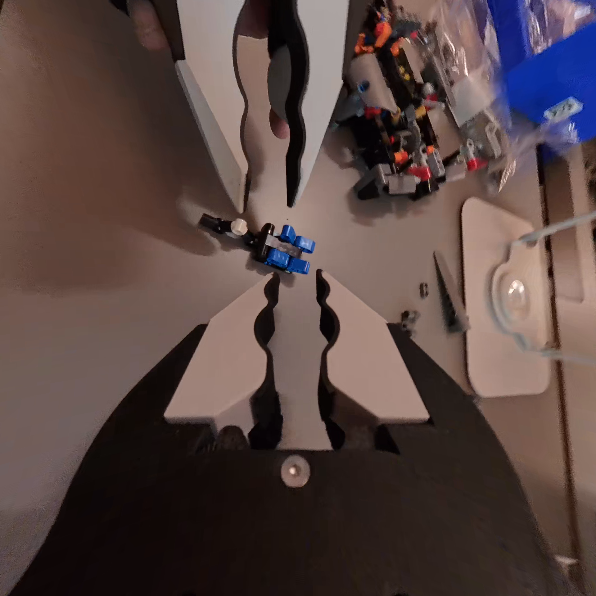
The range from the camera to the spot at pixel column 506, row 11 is 31.3 centimetres.
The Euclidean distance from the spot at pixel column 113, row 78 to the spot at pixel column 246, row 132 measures 8.3 centimetres.
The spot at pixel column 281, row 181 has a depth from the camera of 19.7 centimetres.
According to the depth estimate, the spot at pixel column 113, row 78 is 15.4 centimetres from the camera.
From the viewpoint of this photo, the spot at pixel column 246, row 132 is 18.9 centimetres away.
